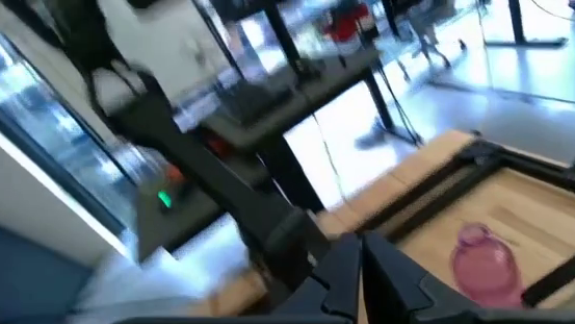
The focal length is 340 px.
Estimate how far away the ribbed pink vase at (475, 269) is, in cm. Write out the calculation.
True size ≈ 5.7 cm
Edge pixels: (453, 273), (515, 262)
Size in pixels = √((515 - 453)² + (273 - 262)²) = 63 px
Depth = focal length · true size / size in pixels = 340 · 5.7 / 63 = 30.8 cm
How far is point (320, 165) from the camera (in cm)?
273.1
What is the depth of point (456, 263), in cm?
32.8
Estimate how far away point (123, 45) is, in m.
2.32
